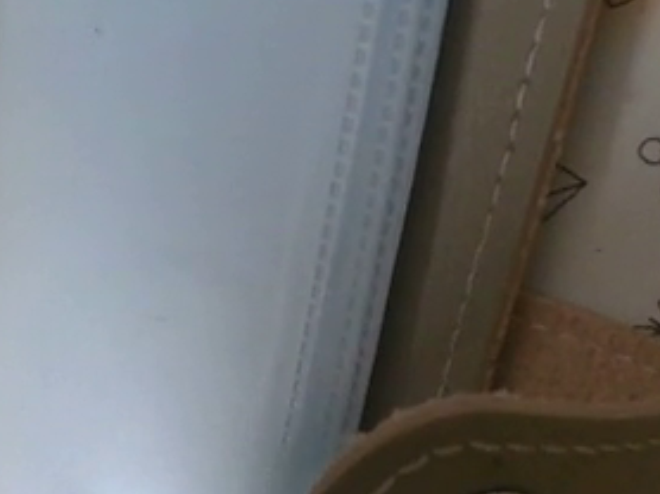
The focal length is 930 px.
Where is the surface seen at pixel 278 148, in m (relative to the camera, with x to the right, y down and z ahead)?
(-0.005, -0.010, 0.092)

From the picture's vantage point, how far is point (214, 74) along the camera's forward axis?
0.314 feet

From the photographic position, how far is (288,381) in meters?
0.096

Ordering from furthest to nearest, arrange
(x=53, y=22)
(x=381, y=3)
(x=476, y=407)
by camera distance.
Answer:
1. (x=53, y=22)
2. (x=381, y=3)
3. (x=476, y=407)

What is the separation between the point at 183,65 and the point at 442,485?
0.055 metres

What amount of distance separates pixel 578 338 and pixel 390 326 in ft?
0.058

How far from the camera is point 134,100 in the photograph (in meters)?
0.102

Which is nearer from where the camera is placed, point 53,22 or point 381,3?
point 381,3

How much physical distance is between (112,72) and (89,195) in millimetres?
15

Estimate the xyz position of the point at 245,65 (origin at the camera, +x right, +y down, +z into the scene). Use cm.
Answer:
(-0.8, -1.8, 9.3)

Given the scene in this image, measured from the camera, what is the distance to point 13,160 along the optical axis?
11.6cm

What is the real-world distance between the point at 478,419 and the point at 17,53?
79 mm

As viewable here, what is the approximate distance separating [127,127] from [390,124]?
3.4 centimetres

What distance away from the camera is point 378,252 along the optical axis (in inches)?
3.46

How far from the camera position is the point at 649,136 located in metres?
0.083

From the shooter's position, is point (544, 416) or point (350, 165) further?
point (350, 165)

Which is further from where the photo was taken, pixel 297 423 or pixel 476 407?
pixel 297 423

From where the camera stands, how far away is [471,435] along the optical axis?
0.061 meters

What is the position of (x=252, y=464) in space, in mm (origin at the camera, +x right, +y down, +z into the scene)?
(-8, 24, 101)

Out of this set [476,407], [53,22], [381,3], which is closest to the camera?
[476,407]

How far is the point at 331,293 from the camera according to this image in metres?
0.091

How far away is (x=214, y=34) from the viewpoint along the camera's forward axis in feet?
0.312
